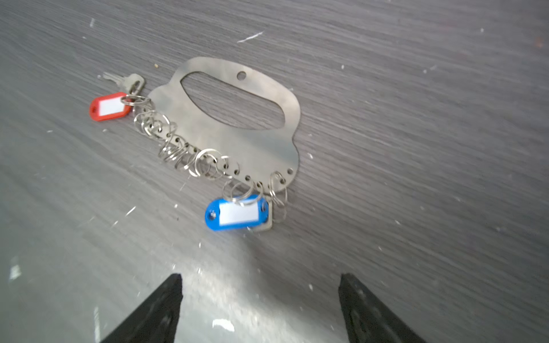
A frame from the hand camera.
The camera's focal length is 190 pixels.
Q1. True or false: from the camera, it is false that the blue key tag at (227, 216) is left of the red tag at (107, 109)?
A1. true

Q2. Which vertical edge of the frame is not the closest one to the red tag at (107, 109), left or right?
A2. right

